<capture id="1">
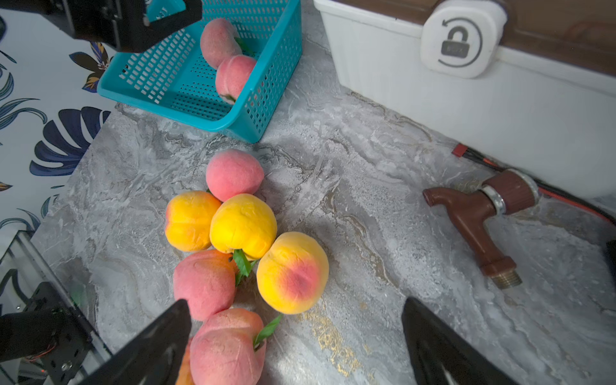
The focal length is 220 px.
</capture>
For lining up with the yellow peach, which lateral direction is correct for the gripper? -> Left.
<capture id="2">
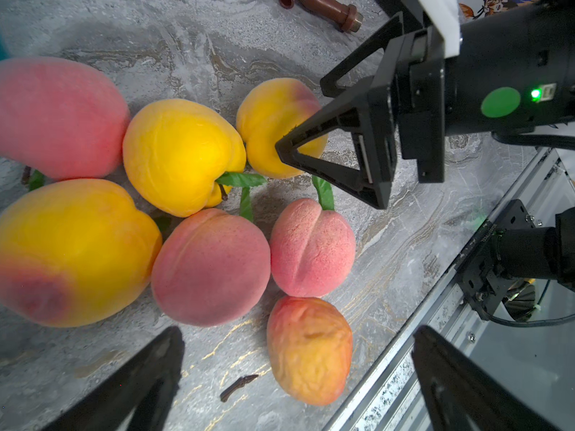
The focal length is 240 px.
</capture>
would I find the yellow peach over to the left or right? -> Left.
